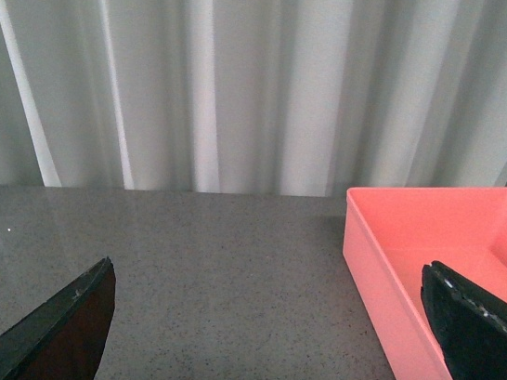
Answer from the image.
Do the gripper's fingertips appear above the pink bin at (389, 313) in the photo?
Yes.

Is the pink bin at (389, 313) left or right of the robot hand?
Right, no doubt.

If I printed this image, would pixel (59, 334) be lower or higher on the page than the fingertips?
Pixel (59, 334) is lower in the image.

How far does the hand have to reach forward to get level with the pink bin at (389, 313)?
Looks like 18.8 centimetres.

